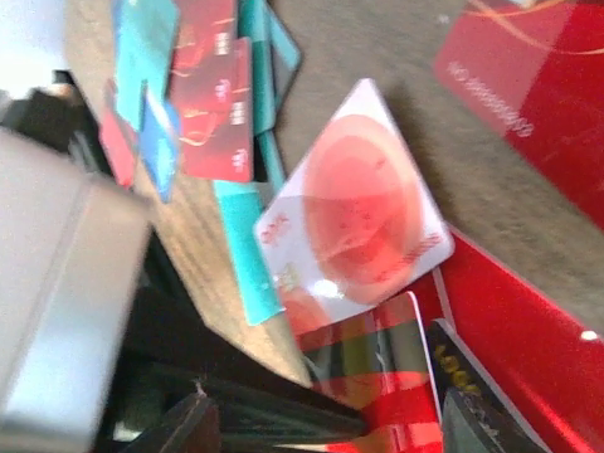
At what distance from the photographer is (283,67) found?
0.17m

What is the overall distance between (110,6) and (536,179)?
35.2 centimetres

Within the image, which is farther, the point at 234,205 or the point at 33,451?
the point at 234,205

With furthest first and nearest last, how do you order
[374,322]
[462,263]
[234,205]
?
[234,205]
[374,322]
[462,263]

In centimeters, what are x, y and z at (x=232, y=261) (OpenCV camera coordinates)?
(-3.1, 1.6, 22.1)

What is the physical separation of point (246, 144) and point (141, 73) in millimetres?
147

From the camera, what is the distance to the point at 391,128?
0.429 feet

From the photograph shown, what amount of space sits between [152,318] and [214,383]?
0.02 metres

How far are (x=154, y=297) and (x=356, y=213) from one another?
0.06m

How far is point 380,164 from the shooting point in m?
0.14

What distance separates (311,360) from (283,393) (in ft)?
0.13

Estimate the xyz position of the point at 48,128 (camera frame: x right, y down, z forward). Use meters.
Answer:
(-0.035, -0.014, 0.070)

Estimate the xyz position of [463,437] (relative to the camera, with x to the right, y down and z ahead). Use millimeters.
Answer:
(29, 38, 85)

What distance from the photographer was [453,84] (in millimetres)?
115

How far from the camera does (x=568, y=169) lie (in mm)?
93

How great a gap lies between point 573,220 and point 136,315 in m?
0.10

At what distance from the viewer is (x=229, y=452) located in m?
0.11

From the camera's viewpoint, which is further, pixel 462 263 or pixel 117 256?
pixel 462 263

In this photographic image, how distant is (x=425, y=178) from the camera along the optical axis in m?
0.12

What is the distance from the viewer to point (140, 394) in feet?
0.39

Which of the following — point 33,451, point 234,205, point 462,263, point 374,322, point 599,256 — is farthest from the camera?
point 234,205

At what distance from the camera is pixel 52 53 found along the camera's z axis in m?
0.58
